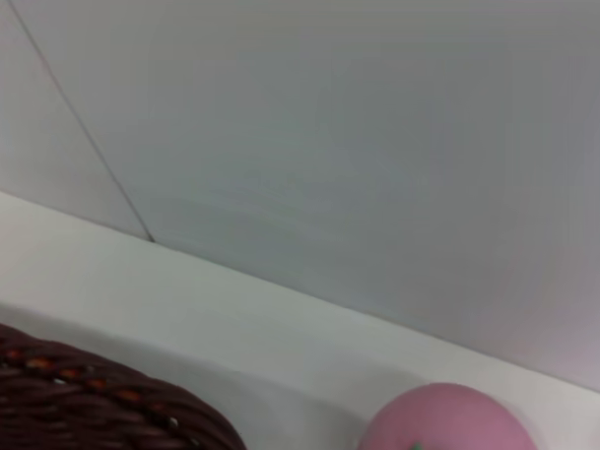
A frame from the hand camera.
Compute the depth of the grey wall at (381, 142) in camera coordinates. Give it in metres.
It's about 0.184 metres away.

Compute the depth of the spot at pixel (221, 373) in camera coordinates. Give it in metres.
It's about 0.279 metres away.

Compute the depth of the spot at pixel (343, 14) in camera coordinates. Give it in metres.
It's about 0.153 metres away.

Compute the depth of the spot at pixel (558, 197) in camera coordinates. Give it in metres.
It's about 0.171 metres away.

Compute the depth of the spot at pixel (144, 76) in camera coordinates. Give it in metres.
It's about 0.211 metres away.

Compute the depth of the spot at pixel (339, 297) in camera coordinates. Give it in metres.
It's about 0.285 metres away.

